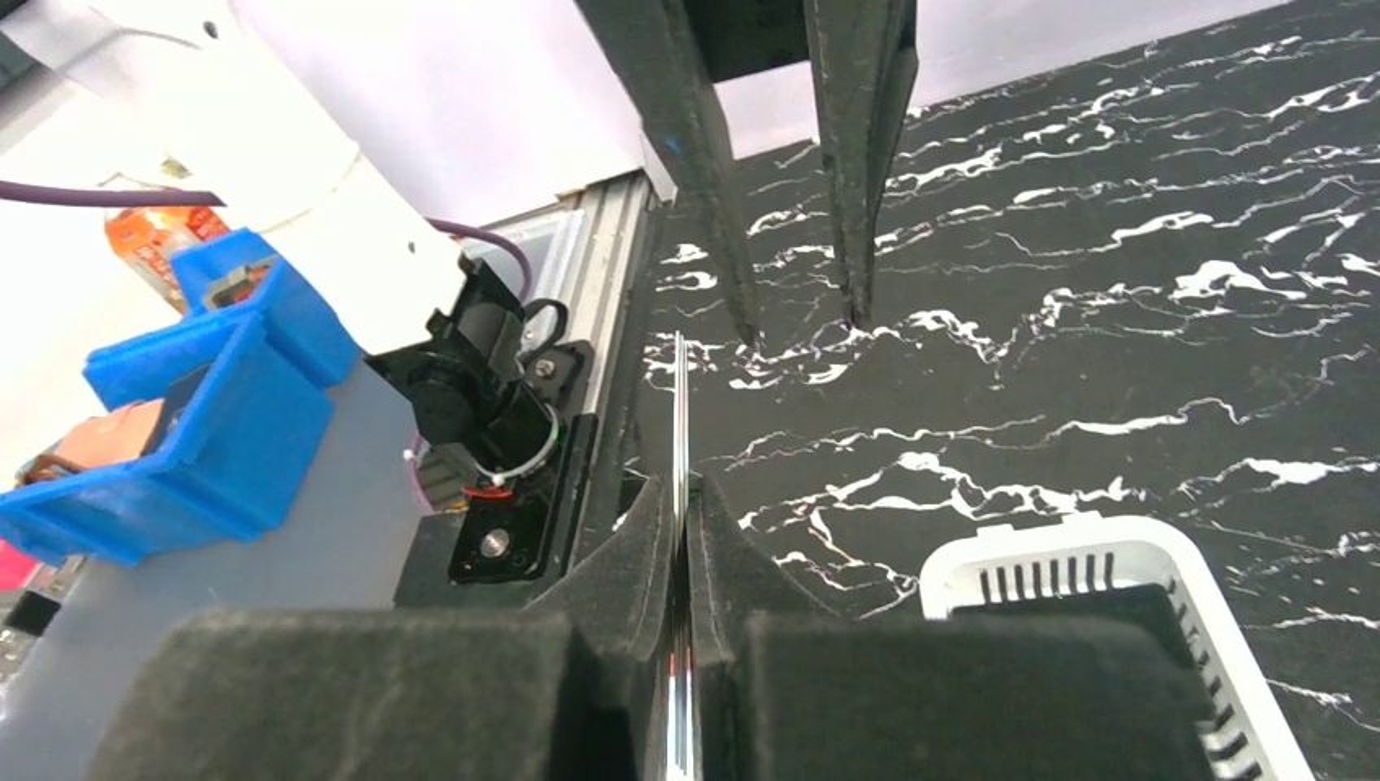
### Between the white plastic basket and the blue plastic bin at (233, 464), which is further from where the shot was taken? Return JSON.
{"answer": "blue plastic bin"}

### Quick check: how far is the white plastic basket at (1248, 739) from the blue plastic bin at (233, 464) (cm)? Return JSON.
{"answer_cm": 62.5}

